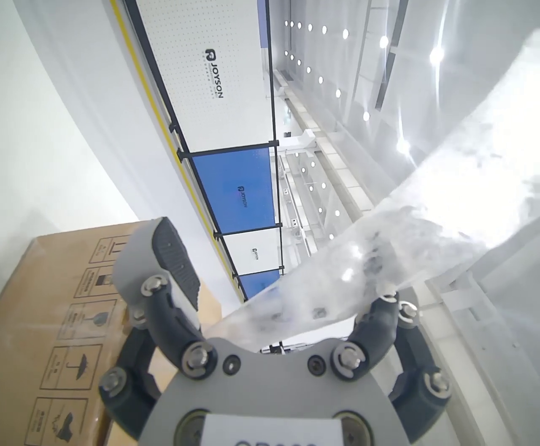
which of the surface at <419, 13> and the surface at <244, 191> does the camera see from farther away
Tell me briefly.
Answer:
I'd go with the surface at <419, 13>.
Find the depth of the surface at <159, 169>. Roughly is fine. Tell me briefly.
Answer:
Maybe 1.8 meters.
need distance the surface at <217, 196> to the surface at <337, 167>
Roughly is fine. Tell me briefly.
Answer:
Somewhere around 8.6 meters.
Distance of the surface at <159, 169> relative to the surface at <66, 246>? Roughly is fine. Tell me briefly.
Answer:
That's roughly 1.9 meters.
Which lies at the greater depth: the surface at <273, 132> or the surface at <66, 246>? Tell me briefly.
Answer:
The surface at <273, 132> is the more distant one.
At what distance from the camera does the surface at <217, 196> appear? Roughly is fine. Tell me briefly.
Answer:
Looks like 2.9 meters.
